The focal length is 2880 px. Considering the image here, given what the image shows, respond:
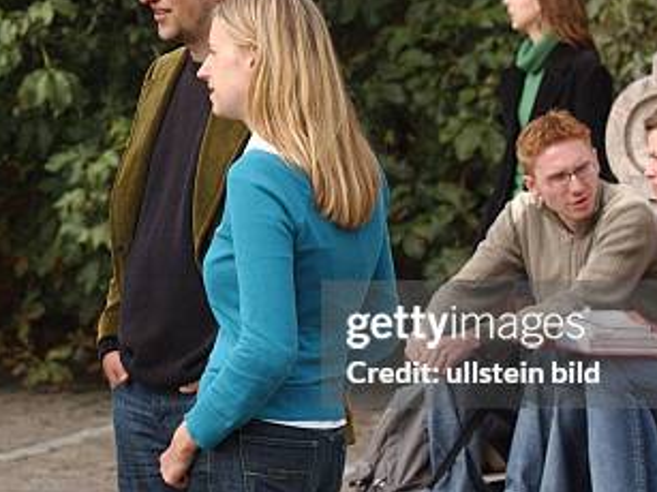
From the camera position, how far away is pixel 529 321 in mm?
7200

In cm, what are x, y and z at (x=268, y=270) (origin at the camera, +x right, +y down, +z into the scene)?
(-10, 4, 460)

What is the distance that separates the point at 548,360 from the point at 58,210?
5.33 meters

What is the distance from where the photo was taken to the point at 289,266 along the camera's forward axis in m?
4.64

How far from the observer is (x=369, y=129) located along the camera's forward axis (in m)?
12.2

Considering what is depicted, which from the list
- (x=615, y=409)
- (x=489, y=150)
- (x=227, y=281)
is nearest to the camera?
(x=227, y=281)

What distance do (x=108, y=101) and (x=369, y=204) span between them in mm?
7531

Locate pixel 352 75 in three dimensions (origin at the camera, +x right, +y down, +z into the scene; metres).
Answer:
(0.10, -0.74, 12.54)

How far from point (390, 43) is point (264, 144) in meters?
7.67

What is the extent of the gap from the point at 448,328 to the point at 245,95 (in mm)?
2826

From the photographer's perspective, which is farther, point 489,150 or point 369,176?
point 489,150

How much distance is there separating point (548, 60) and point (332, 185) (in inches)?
196

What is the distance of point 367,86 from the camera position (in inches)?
483

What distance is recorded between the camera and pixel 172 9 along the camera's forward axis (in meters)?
5.43

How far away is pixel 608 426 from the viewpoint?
22.4ft

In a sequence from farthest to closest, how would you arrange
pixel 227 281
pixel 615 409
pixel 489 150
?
pixel 489 150
pixel 615 409
pixel 227 281

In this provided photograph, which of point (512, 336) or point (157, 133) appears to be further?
point (512, 336)

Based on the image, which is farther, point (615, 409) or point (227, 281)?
point (615, 409)

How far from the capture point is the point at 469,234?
1233 cm

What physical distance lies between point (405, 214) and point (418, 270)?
0.27 m

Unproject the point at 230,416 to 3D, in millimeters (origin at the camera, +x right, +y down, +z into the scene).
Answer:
(-160, 276, 4682)

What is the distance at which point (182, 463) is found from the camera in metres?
4.82

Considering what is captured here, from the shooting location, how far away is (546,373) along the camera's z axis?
700 cm
